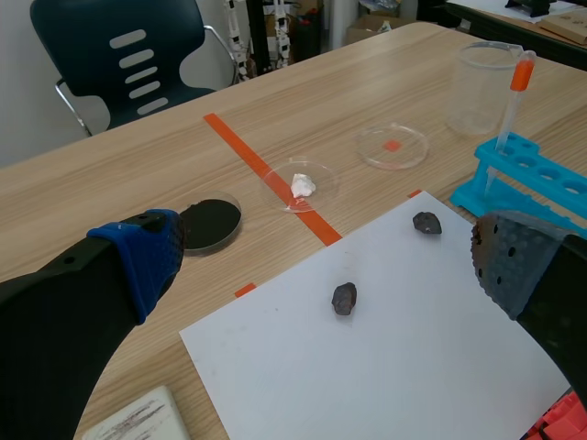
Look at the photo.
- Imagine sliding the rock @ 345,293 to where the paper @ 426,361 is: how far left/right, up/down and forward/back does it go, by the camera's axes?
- right by 2.4 inches, down by 1.9 inches, back by 1.1 inches
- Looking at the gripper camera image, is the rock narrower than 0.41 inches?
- no
